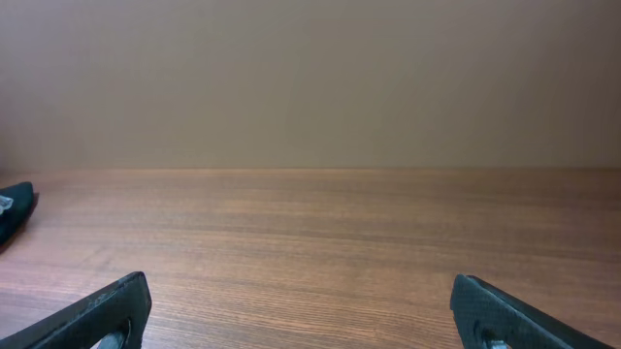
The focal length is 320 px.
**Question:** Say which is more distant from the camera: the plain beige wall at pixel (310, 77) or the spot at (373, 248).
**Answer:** plain beige wall at pixel (310, 77)

